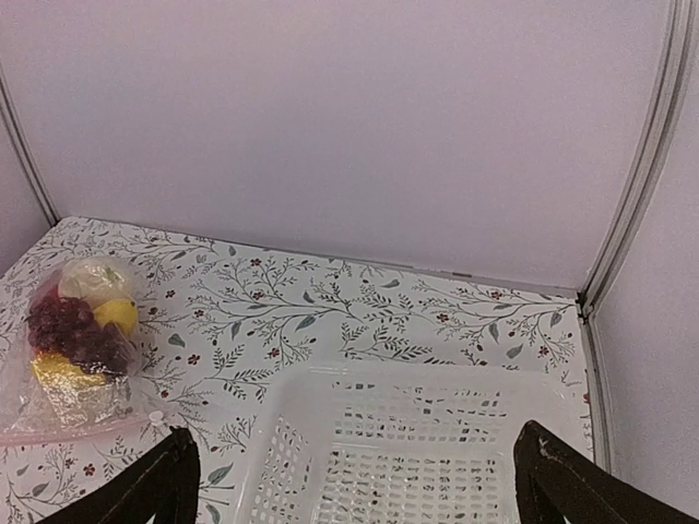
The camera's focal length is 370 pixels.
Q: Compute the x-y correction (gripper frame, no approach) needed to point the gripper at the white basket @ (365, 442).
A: right by 0.014 m, down by 0.226 m
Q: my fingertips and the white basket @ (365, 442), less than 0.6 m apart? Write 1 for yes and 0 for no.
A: 1
